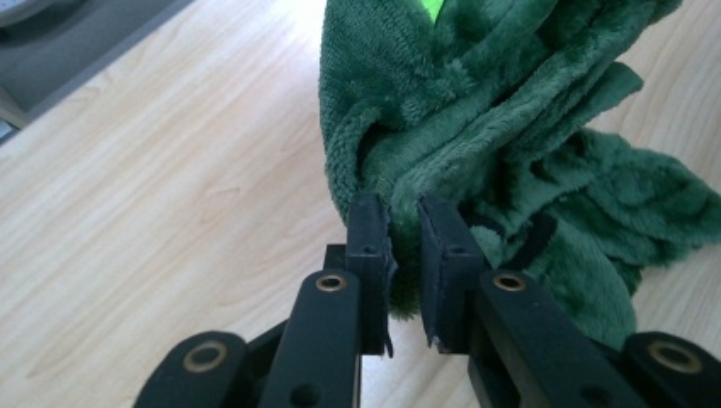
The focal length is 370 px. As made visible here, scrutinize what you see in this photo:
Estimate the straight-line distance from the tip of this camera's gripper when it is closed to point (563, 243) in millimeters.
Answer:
96

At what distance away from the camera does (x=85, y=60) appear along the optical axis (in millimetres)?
1121

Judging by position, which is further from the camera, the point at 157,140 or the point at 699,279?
the point at 157,140

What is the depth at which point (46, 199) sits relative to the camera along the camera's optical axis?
0.259m

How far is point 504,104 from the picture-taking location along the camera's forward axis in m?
0.104

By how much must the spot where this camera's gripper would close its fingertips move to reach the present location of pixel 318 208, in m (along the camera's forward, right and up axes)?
(0.115, -0.035, 0.004)

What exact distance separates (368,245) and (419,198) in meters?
0.022

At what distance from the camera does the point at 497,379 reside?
6.6 centimetres

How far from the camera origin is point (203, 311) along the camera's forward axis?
0.209 metres

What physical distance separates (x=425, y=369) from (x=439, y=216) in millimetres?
125

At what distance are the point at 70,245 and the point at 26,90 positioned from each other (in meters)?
1.229

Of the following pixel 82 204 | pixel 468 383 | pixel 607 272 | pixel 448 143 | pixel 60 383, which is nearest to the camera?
pixel 448 143

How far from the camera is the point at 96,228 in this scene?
0.797 feet

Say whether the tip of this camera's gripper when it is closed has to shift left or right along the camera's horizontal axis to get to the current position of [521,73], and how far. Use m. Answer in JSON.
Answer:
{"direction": "right", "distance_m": 0.039}

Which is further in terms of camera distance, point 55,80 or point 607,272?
point 55,80

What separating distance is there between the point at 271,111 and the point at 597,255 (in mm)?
218

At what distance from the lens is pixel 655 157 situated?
186 mm

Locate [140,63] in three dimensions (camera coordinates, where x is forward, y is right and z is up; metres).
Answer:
(0.307, -0.183, 0.117)

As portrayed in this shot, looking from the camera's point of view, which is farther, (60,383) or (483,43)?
(60,383)

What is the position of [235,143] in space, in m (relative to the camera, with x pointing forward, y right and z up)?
(0.258, -0.086, 0.042)

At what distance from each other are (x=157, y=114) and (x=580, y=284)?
29.6 centimetres

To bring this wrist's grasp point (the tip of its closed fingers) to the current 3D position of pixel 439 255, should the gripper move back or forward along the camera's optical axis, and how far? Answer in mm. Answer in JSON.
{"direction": "back", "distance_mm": 37}

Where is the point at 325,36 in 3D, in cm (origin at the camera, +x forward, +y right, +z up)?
(11.6, -1.0, 5.3)

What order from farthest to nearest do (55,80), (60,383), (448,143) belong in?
(55,80)
(60,383)
(448,143)

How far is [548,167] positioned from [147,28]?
134.0 centimetres

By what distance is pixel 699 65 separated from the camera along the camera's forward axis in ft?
0.768

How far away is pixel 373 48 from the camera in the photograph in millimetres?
105
